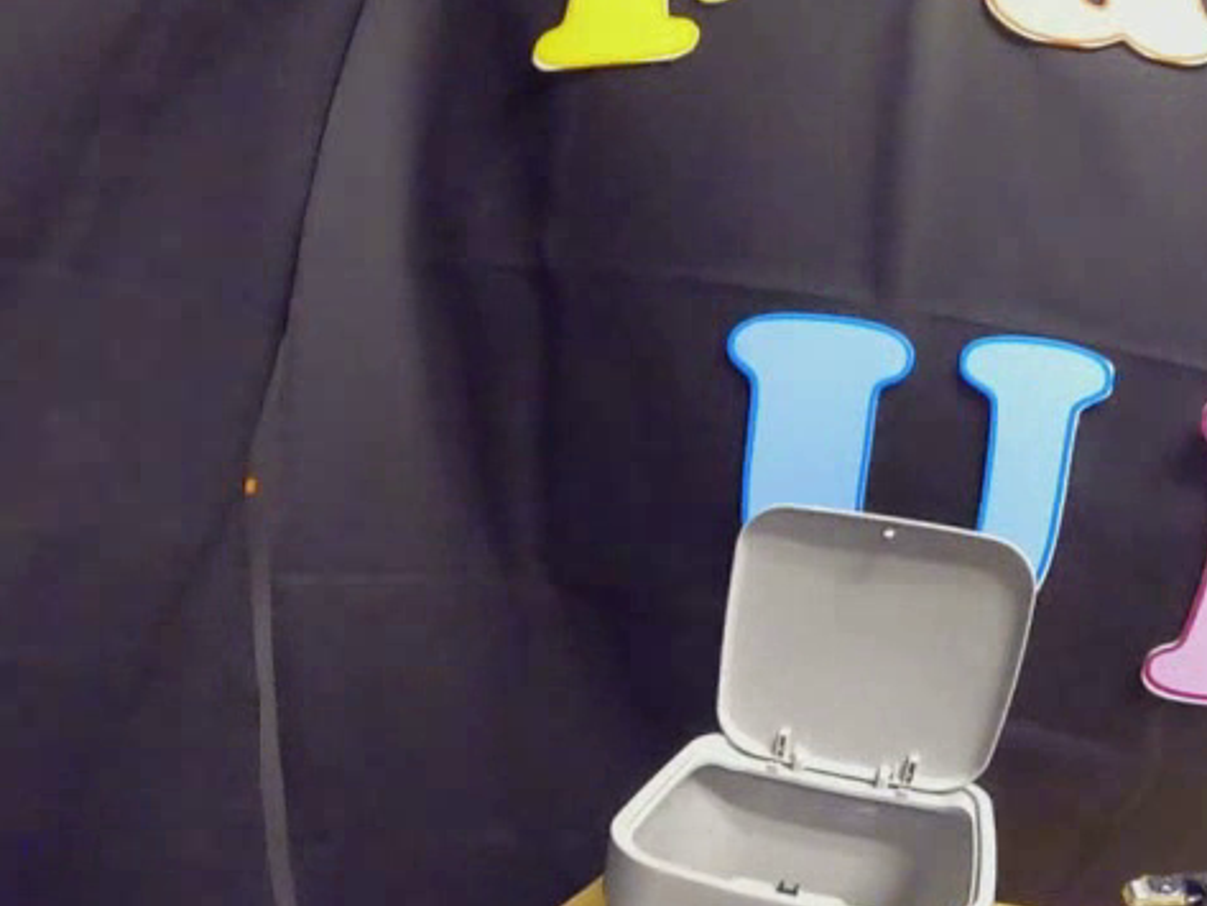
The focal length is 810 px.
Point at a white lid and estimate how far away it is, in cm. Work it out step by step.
Position in the image: (881, 603)
Edge pixels: (726, 620), (1017, 673)
Span in the image = √((1017 − 726)² + (673 − 620)²) = 296 px
True span ≈ 19.4 cm
Distance = focal length × true span ÷ span in the image = 810 × 19.4 ÷ 296 = 53.1 cm
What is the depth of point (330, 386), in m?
0.762
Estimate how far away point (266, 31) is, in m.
0.611
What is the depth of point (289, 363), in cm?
74.3
